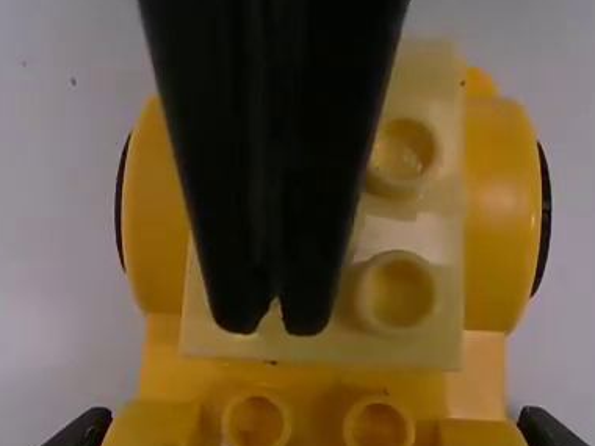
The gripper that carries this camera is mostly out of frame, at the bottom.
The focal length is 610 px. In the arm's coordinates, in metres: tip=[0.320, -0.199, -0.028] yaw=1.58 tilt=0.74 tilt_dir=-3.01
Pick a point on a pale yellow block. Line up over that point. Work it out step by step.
Pale yellow block: pixel (415, 218)
Going straight down, the gripper lands at: (307, 445)
Offset right in the picture ≈ 0.016 m
Offset up in the picture ≈ 0.027 m
Picture right, in the arm's axes = (cos(yaw), sin(yaw)) = (cos(1.58), sin(1.58)) = (-0.009, 1.000)
Picture up, in the arm's axes = (-sin(yaw), cos(yaw)) = (-1.000, -0.009)
Move = offset right × picture right + offset up × picture up = 0.016 × (-0.009, 1.000) + 0.027 × (-1.000, -0.009) = (-0.027, 0.016) m
New position = tip + move = (0.320, -0.199) + (-0.027, 0.016) = (0.293, -0.183) m
Distance to move = √((-0.027)² + 0.016²) = 0.031 m
Lined up before the move (within 0.02 m)? 0.031 ≥ 0.02, so no
